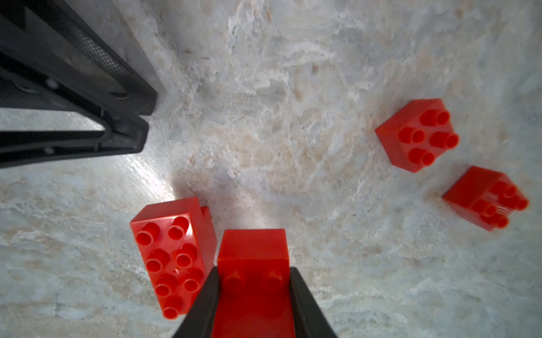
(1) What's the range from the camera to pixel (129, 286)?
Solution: Around 15.3 cm.
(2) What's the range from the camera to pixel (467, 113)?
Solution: Around 13.7 cm.
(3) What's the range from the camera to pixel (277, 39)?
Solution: Around 11.4 cm.
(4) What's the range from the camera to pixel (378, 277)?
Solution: Around 17.3 cm.
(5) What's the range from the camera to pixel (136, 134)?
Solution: Around 8.4 cm.
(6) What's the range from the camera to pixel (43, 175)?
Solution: Around 12.5 cm.
